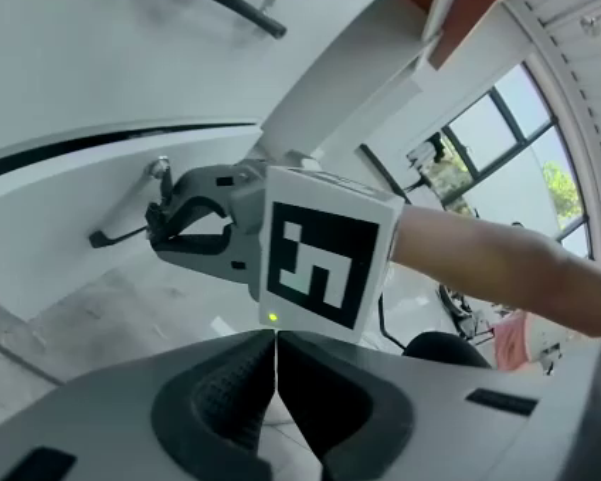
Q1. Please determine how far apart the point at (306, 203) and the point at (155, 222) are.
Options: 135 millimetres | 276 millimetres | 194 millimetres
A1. 135 millimetres

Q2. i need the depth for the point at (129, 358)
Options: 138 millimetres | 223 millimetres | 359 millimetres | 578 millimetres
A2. 223 millimetres

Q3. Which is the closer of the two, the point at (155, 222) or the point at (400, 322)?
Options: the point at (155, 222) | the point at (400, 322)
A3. the point at (155, 222)

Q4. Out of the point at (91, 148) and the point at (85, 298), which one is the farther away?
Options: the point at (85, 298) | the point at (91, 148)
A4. the point at (85, 298)

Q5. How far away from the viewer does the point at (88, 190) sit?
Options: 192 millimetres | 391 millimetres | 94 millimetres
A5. 94 millimetres

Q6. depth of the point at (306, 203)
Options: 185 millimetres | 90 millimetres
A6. 90 millimetres

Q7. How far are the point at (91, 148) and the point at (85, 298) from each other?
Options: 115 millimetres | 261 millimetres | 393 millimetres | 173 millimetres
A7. 261 millimetres

